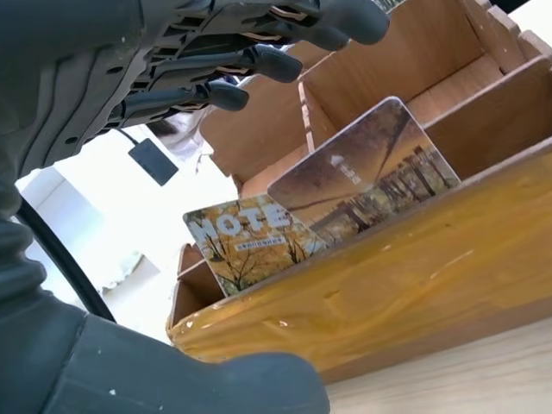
The camera sees the spot at pixel [297, 297] at a depth of 162mm.
The spot at pixel [478, 184] and the spot at pixel [429, 266] are 36mm apart.
Of the spot at pixel [364, 251] and the spot at pixel [478, 184], the one sitting further away is the spot at pixel [364, 251].
The camera sees the spot at pixel [492, 255] at a depth of 128mm.
Seen from the camera, the spot at pixel [396, 81] lies further off than the spot at pixel [429, 266] by about 93mm.
